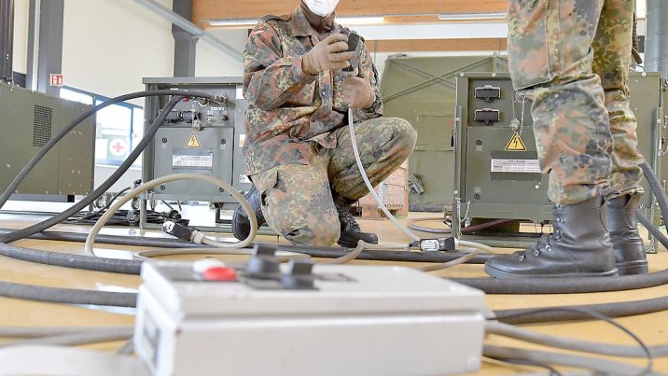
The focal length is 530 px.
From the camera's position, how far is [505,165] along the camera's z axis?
2.09 metres

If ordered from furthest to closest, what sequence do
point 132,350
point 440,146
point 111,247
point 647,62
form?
point 440,146
point 647,62
point 111,247
point 132,350

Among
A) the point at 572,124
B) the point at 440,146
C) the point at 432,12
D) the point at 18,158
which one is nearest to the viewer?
the point at 572,124

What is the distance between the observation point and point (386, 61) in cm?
610

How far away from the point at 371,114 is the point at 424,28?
6672 millimetres

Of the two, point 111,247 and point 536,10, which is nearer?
point 536,10

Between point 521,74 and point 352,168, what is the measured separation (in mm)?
852

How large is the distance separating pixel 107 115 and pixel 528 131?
694 centimetres

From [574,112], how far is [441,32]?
24.7ft

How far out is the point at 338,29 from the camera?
194cm

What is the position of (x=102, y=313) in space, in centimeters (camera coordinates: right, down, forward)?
(-35, 19, 82)

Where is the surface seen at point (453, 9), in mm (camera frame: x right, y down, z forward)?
(1563, -2313, 6837)

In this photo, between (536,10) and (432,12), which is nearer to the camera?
(536,10)

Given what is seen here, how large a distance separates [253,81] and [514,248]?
1.16m

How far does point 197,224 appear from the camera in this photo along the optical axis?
107 inches

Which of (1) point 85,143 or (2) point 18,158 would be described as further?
(1) point 85,143

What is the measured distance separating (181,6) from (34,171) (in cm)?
611

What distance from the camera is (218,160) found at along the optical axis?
2.47m

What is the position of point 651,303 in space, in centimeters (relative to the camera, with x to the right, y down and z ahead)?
(53, 19, 86)

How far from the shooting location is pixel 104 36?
737 centimetres

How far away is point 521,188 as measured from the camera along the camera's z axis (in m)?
2.08

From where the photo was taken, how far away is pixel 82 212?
3.22 m

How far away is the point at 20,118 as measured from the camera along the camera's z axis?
2.93 m
